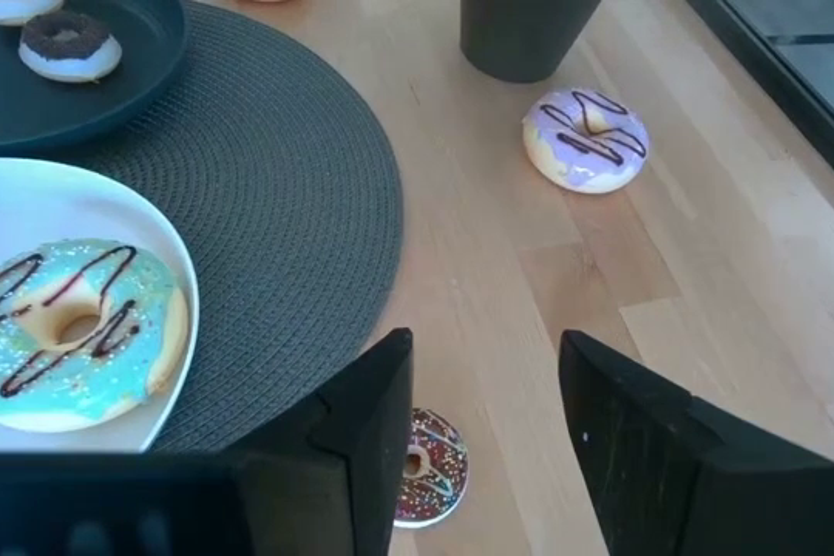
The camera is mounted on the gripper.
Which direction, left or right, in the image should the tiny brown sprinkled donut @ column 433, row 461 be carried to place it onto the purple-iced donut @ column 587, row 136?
Right

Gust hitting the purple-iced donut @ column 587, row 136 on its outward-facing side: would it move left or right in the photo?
Left

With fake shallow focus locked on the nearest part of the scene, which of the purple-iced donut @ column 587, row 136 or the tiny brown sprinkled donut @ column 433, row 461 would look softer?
The purple-iced donut

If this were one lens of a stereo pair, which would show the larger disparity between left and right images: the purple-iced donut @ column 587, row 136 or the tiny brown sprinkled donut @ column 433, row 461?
The tiny brown sprinkled donut

